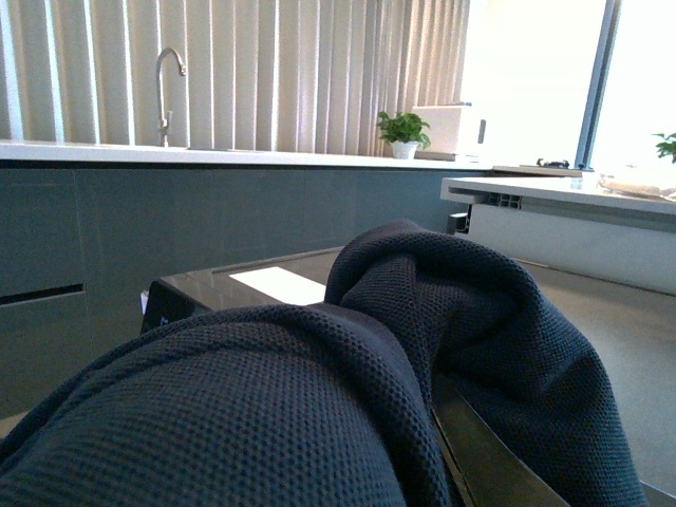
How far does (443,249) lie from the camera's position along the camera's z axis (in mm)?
92

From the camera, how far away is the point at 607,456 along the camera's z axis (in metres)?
0.086

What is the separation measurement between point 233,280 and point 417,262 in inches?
16.46

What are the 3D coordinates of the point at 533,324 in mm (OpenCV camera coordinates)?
(42, 14, 90)

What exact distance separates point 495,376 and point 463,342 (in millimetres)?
11

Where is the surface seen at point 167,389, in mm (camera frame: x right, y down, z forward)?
(-26, 20, 64)

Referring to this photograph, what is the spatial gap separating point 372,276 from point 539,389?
44 millimetres

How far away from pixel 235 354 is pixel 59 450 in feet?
0.091

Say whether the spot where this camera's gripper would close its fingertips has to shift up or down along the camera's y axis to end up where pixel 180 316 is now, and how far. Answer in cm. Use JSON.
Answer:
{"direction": "down", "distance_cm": 3.7}

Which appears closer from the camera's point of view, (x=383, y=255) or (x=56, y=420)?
(x=56, y=420)

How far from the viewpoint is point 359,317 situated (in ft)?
0.264

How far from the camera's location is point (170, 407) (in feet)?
0.201

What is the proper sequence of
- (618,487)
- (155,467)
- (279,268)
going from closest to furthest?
(155,467), (618,487), (279,268)

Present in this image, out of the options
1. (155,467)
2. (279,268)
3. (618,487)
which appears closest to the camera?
(155,467)

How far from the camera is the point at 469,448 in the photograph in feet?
0.216

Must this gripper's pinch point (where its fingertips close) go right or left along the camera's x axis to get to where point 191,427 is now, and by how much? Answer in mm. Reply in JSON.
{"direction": "left", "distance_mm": 29}

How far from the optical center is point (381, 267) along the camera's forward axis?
93 mm

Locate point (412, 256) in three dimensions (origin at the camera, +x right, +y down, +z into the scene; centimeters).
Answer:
(1.6, 0.0, 9.3)

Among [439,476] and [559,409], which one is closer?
[439,476]

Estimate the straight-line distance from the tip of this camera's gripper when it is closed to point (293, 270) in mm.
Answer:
450

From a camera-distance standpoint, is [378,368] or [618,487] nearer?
[378,368]

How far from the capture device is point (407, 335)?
0.080 meters

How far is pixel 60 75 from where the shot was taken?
1484mm

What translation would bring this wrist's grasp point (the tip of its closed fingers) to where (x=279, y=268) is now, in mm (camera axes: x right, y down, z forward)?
(-85, -9, 449)

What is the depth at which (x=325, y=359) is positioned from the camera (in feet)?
0.214

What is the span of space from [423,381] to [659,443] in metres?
0.290
